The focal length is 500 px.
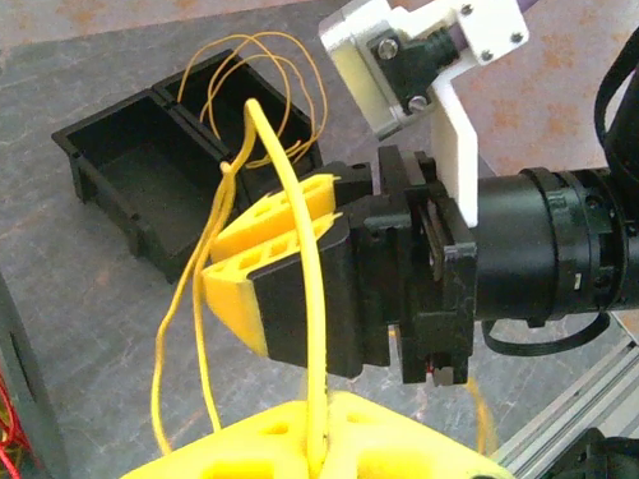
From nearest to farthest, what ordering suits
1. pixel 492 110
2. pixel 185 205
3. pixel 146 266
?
pixel 146 266 < pixel 185 205 < pixel 492 110

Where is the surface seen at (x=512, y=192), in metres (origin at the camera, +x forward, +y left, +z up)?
(0.184, -0.071, 0.017)

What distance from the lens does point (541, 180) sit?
185 millimetres

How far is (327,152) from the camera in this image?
2.232 feet

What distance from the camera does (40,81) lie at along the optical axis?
60.6 cm

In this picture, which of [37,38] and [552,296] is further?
[37,38]

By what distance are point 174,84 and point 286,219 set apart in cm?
42.2

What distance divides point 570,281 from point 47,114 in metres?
0.602

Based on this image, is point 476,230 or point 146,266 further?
point 146,266

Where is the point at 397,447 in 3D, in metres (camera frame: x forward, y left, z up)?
(0.071, -0.011, -0.030)

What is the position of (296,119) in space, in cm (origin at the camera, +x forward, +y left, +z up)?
(59.4, 2.7, 14.2)

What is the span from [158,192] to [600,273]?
0.492m

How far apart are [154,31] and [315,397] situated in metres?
0.736

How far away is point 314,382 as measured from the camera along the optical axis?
87 millimetres

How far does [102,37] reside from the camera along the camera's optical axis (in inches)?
26.33

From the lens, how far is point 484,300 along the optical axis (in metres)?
0.182

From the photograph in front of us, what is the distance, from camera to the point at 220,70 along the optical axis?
1.939ft

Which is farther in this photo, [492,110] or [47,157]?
[492,110]

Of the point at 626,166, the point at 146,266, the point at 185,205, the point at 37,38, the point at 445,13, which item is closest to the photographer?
the point at 445,13

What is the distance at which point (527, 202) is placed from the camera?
18.0 centimetres

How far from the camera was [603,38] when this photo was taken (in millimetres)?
624

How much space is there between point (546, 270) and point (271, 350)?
102 mm

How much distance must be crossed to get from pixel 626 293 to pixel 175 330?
1.384 ft
